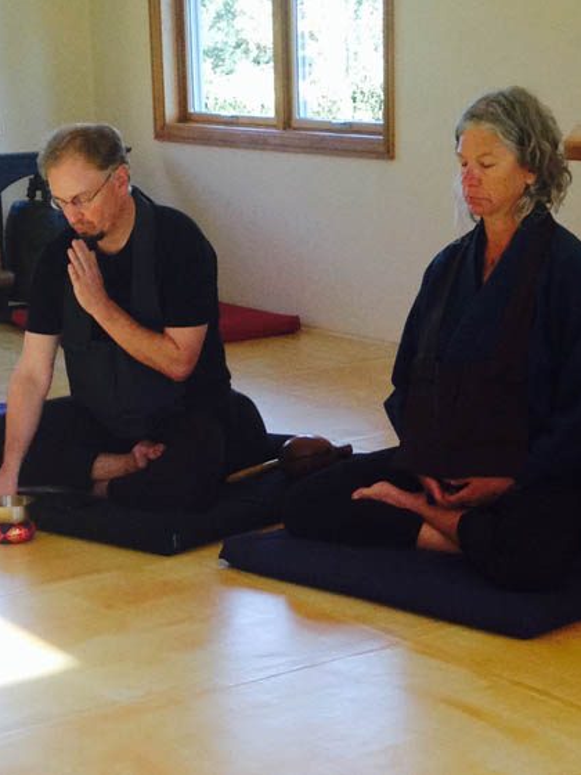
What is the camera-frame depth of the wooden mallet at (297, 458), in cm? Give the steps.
Edge pixels: (228, 481), (331, 441)
Real span across the line of sight ≈ 26.0 cm
Apparent span = √((331 − 228)² + (481 − 441)²) = 110 px
Focal length ≈ 1650 px
Depth = focal length × real span ÷ apparent span = 1650 × 26.0 ÷ 110 = 390.0 cm
